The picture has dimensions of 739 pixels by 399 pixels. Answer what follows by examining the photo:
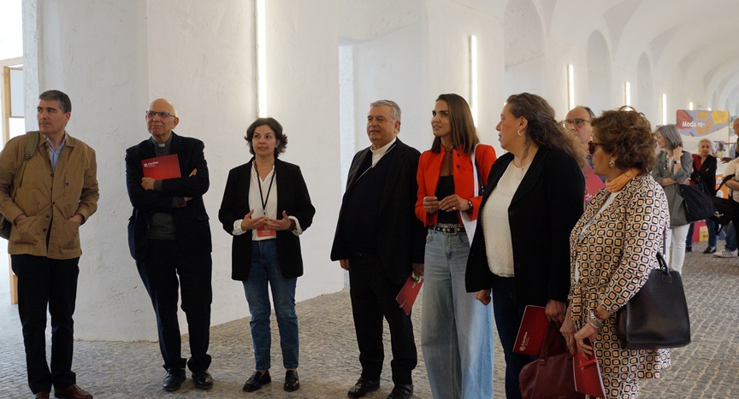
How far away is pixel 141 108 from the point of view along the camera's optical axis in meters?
5.69

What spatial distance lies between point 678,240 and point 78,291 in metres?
5.70

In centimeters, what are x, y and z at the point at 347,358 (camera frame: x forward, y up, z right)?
(512, -113, -15)

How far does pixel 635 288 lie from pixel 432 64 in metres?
7.31

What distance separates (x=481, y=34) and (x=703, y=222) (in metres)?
4.91

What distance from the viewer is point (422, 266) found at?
4.00 metres

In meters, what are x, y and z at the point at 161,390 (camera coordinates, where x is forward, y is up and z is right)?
(4.44, -1.18, -1.28)

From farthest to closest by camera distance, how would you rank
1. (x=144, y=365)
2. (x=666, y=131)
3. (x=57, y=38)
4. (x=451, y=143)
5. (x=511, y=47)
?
1. (x=511, y=47)
2. (x=666, y=131)
3. (x=57, y=38)
4. (x=144, y=365)
5. (x=451, y=143)

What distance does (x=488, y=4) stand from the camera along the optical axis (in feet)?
36.2

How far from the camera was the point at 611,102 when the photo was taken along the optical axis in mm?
17961

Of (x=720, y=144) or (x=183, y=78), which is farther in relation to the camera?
(x=720, y=144)

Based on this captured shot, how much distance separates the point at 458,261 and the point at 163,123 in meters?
2.06

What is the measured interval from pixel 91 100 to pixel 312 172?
2321 mm

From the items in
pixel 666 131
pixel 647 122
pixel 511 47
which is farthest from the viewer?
pixel 511 47

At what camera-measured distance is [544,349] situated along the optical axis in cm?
288

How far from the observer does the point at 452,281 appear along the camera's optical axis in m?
3.64

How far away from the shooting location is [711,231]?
10.7 meters

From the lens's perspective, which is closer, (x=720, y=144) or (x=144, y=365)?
(x=144, y=365)

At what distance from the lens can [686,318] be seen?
252 cm

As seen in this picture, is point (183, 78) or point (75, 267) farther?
point (183, 78)

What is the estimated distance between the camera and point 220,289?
20.7 ft

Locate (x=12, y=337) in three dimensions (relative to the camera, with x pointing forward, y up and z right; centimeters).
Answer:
(586, -112, -291)

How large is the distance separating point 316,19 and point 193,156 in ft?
10.8
